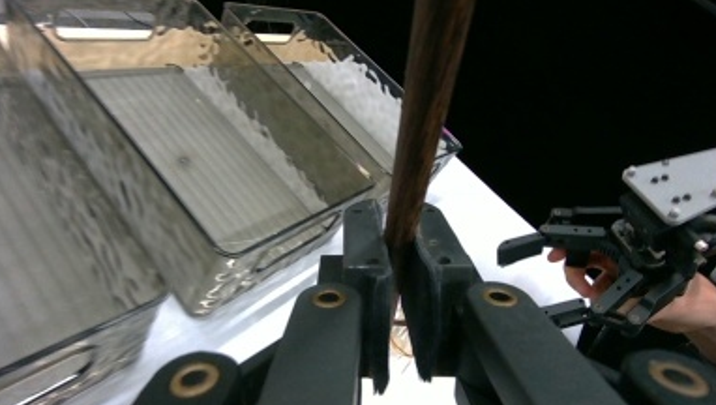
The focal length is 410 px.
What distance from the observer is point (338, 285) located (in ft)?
0.243

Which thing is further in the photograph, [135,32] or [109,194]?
[135,32]

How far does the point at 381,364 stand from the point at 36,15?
37.7cm

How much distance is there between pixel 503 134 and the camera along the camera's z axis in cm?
115.8

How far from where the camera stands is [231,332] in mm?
273

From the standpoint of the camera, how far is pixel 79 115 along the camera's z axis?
0.884ft

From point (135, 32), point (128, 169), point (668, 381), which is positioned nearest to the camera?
point (668, 381)

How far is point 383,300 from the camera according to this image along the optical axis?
0.077 metres

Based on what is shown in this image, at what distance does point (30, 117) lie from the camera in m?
0.241

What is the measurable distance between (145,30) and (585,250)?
441 mm

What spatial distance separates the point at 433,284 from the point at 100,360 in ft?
0.629

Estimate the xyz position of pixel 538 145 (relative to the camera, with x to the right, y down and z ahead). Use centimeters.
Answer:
(49.4, -15.6, 111.1)

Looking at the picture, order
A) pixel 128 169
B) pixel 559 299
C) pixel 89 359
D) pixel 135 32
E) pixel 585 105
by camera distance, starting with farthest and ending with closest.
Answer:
pixel 585 105 → pixel 559 299 → pixel 135 32 → pixel 128 169 → pixel 89 359

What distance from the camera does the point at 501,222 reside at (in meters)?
0.547

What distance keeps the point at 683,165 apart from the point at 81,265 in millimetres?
408

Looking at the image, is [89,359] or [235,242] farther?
[235,242]

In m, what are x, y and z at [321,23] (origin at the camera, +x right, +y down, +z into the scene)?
(-0.047, -0.231, 0.524)

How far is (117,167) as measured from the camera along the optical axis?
26.0 centimetres

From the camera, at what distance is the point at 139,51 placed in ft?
1.282

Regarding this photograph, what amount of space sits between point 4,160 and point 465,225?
0.440 meters

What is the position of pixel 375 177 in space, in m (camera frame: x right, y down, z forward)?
(0.016, -0.022, 0.357)

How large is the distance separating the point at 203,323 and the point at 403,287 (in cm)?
21.5
